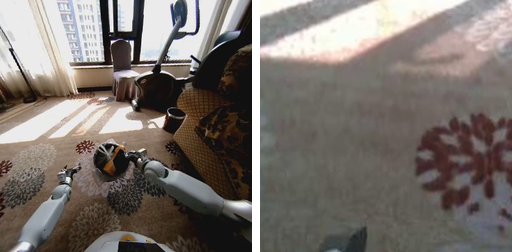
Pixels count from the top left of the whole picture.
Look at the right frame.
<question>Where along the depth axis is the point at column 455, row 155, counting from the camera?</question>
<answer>The depth is 58.1 centimeters.</answer>
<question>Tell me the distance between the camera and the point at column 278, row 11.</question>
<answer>About 100.9 centimeters from the camera.</answer>
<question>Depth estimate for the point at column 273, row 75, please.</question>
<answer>Somewhere near 76.5 centimeters.</answer>
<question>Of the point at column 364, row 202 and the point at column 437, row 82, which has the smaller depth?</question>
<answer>It's the point at column 364, row 202.</answer>
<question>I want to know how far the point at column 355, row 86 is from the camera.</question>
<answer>73.6 centimeters from the camera.</answer>
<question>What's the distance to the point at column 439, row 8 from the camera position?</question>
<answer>The camera is 103.9 centimeters from the point at column 439, row 8.</answer>
